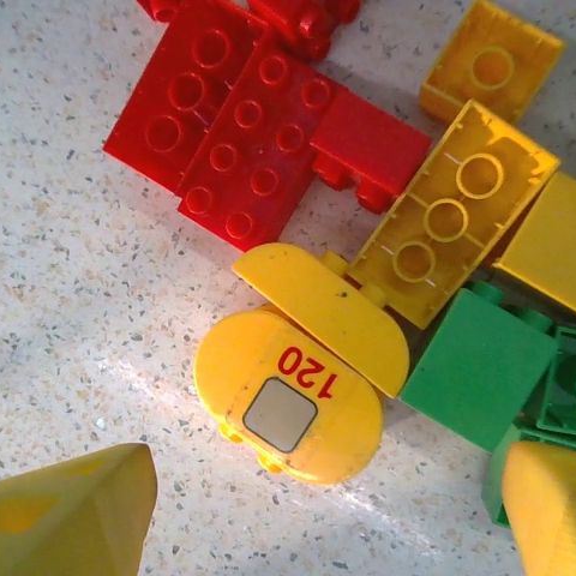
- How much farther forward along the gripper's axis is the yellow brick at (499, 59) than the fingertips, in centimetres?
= 9.3
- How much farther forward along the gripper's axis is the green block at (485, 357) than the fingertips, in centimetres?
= 4.6
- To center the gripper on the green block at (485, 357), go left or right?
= right
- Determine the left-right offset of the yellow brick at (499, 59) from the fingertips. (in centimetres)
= right 5.3
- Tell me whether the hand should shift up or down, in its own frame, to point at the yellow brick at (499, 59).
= up
